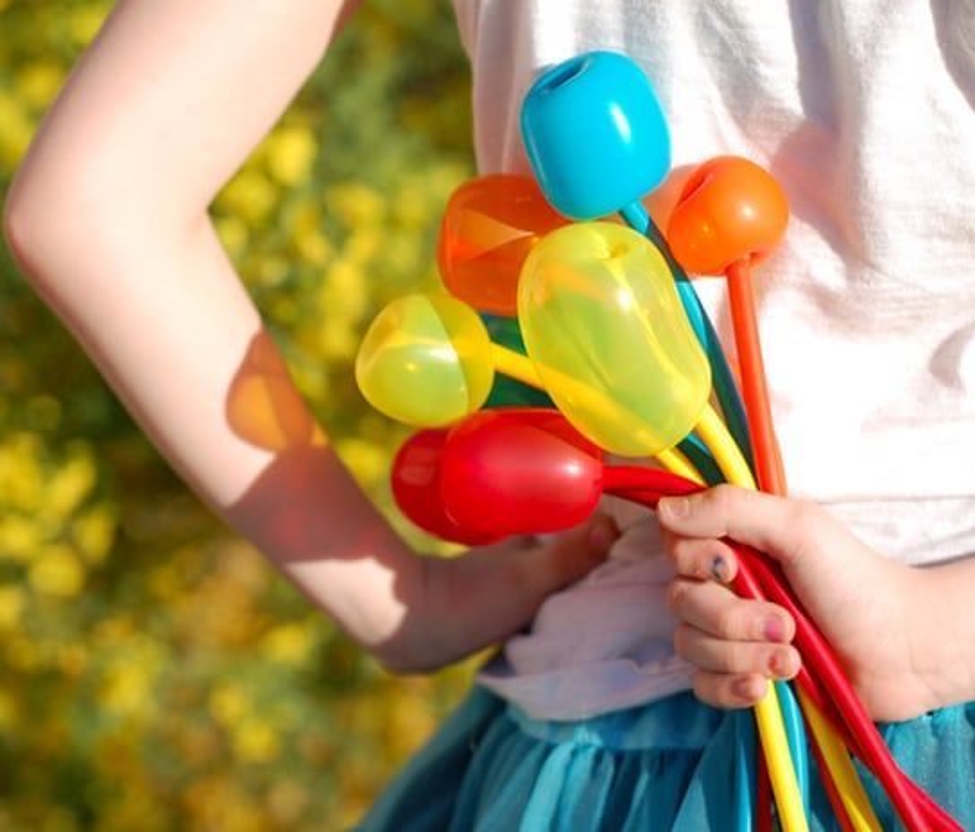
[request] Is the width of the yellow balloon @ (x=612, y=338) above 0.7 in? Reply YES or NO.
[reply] YES
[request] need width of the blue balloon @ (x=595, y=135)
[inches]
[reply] 1.6 in
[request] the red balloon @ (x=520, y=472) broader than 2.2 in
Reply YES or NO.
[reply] NO
